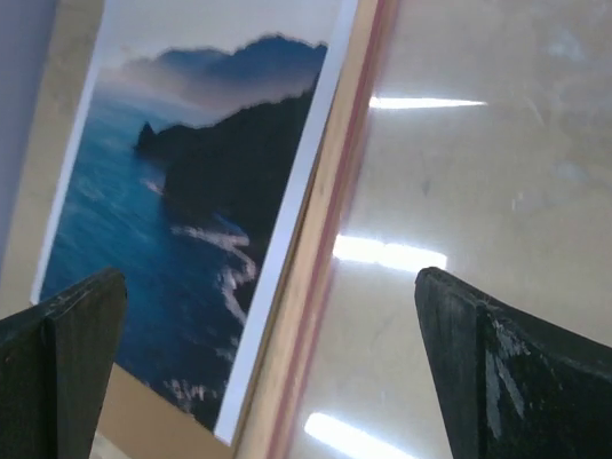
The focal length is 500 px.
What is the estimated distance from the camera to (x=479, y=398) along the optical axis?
0.11 metres

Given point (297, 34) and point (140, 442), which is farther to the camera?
point (140, 442)

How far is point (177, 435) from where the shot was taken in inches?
15.95

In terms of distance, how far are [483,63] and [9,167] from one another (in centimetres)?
55.9

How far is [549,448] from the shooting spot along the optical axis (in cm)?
8.0

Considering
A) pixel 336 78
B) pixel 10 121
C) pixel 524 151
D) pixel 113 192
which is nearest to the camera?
pixel 524 151

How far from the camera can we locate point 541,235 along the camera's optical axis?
0.928ft

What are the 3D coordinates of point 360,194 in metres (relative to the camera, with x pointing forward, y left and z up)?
(0.339, -0.036, 0.024)

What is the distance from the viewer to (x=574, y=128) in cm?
27.8

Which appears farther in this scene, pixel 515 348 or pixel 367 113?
pixel 367 113

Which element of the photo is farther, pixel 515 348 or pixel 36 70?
pixel 36 70

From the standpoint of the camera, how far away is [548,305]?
27.9 centimetres

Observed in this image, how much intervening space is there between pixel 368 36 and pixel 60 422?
1.030 ft

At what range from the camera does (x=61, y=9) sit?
548mm

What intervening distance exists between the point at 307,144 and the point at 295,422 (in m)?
0.20

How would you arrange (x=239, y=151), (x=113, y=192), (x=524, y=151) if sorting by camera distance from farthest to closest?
(x=113, y=192)
(x=239, y=151)
(x=524, y=151)

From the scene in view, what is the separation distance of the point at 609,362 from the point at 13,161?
670 mm

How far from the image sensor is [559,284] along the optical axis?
0.28 meters

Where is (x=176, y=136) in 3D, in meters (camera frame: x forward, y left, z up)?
(0.430, 0.114, 0.081)

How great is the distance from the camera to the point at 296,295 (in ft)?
1.17

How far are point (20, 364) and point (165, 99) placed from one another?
0.39 m

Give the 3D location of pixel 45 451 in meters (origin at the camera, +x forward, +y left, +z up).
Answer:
(0.095, 0.052, -0.044)

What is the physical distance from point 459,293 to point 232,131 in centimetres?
30.9
